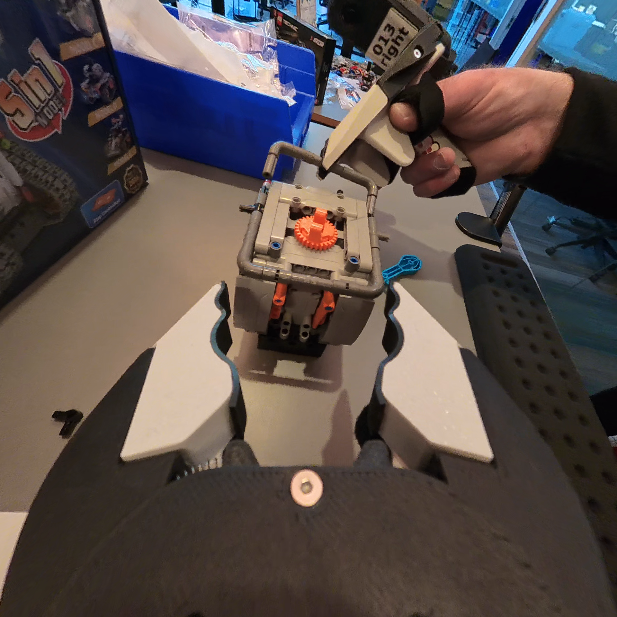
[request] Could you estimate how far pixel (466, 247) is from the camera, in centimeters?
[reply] 34.5 centimeters
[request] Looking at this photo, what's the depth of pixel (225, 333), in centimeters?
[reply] 10.4 centimeters
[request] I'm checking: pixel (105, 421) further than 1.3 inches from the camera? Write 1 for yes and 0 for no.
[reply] 1
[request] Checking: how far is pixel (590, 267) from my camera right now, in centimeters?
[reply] 225.3 centimeters
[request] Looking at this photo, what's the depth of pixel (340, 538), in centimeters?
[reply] 4.3 centimeters
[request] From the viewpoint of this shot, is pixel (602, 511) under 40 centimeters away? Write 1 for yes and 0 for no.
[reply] 1
